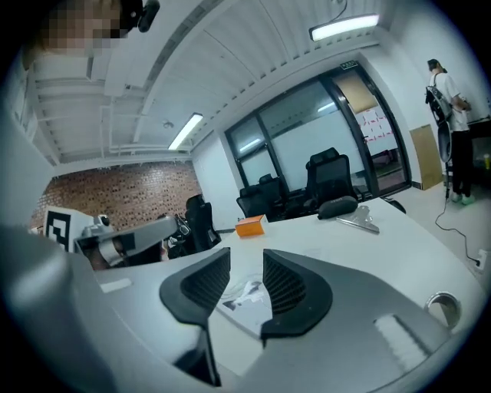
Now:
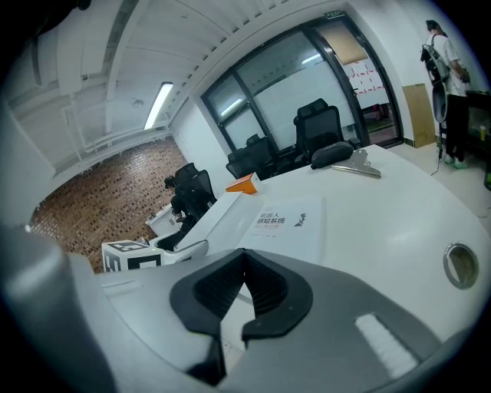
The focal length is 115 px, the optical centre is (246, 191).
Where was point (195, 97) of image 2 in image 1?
[219, 131]
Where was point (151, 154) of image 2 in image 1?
[169, 173]
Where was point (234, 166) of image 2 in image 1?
[244, 201]
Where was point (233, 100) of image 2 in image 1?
[253, 139]
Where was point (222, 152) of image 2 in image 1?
[235, 185]
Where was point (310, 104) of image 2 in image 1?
[322, 152]
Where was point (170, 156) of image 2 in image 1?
[186, 178]
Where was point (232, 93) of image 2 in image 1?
[252, 132]
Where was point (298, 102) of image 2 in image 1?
[311, 148]
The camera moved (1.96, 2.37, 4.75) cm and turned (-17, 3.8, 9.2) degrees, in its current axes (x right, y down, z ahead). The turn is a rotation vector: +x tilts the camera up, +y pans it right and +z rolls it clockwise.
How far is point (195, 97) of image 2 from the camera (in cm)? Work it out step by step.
Match in image 1: (219, 131)
Lens distortion: too large to triangulate
Depth: about 206.3 cm
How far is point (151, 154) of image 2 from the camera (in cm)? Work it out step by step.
Match in image 1: (169, 173)
Lens distortion: too large to triangulate
Depth: about 230.2 cm
